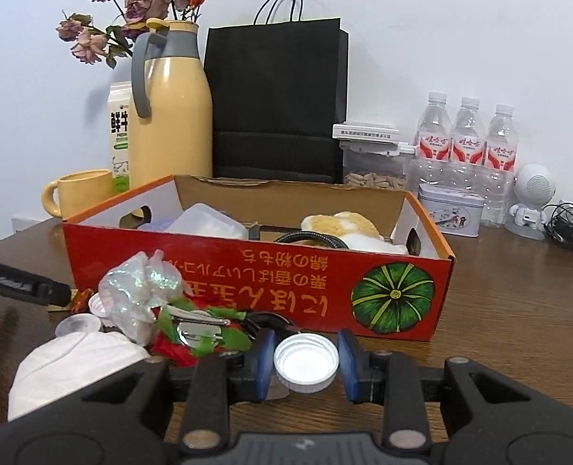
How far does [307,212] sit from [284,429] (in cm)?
32.2

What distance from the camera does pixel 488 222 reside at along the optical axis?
55.5cm

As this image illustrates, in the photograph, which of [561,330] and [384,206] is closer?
[561,330]

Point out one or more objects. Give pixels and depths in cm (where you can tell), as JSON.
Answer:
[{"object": "red cardboard box", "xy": [259, 287], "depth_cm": 25.0}, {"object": "white mask", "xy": [70, 366], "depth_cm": 17.8}, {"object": "clear plastic container", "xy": [207, 221]}, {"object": "plain white wall", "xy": [447, 9], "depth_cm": 50.8}]

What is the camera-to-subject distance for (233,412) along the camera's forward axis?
0.178 m

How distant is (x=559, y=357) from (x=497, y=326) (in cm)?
6.6

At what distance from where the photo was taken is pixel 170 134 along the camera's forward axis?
1.558 feet

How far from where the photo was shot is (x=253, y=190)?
465 mm

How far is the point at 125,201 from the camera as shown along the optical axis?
368 mm

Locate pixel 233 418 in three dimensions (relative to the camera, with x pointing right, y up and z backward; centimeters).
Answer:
(-3.1, -10.3, -17.4)

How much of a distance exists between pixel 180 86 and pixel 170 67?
3.6 cm

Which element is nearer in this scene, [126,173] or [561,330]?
[561,330]

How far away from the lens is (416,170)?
0.575m

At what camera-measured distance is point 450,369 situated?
81 millimetres

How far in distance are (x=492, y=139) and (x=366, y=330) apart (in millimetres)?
474

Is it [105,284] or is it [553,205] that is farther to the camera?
[553,205]

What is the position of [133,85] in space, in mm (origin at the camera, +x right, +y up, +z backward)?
(-212, 204, -419)

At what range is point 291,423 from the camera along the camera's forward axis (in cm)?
17.1
